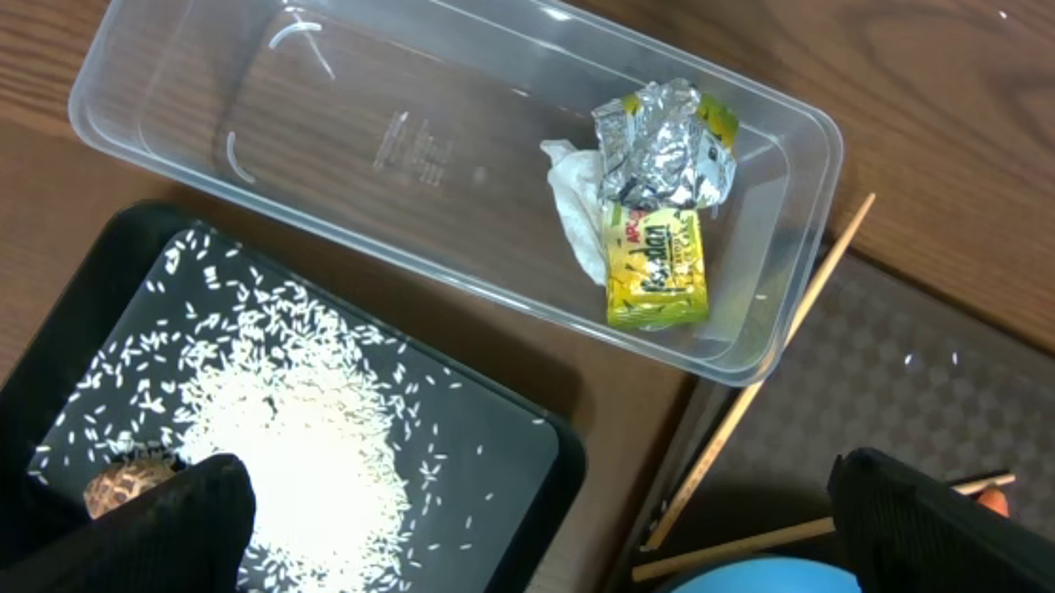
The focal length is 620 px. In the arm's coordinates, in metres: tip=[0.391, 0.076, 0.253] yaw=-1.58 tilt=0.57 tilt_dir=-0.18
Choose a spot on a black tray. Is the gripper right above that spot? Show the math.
Black tray: pixel (6, 512)
Going straight down, the gripper lands at: (492, 375)
Gap right in the picture ≈ -0.248 m
Gap up in the picture ≈ -0.070 m
Picture right, in the arm's axes = (cos(yaw), sin(yaw)) = (cos(-1.58), sin(-1.58)) = (-0.009, -1.000)
Picture up, in the arm's axes = (-sin(yaw), cos(yaw)) = (1.000, -0.009)
Move = gap right × picture right + gap up × picture up = -0.248 × (-0.009, -1.000) + (-0.070) × (1.000, -0.009) = (-0.068, 0.249) m
Goal = tip + move = (0.391, 0.076) + (-0.068, 0.249) = (0.323, 0.325) m
Distance to move = √((-0.068)² + 0.249²) = 0.258 m
Lined up (within 0.02 m)? 0.258 ≥ 0.02, so no
